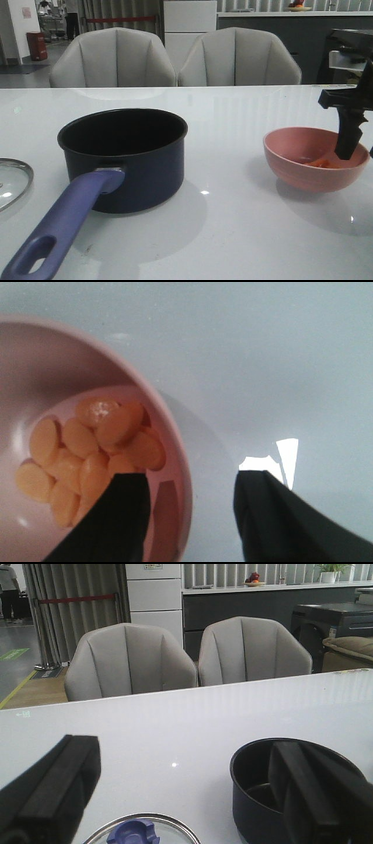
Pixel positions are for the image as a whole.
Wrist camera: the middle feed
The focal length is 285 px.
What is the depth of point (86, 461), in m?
0.153
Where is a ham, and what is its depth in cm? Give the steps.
Location: (87, 451)
Edges: (65, 425), (91, 452)
Apparent size = √((91 − 65)² + (452 − 425)²) = 37 px
Real size ≈ 2.1 cm
Distance = focal length × real size / apparent size = 285 × 2.1 / 37 = 16.2 cm
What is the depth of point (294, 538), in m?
0.084
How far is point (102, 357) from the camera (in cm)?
14.2
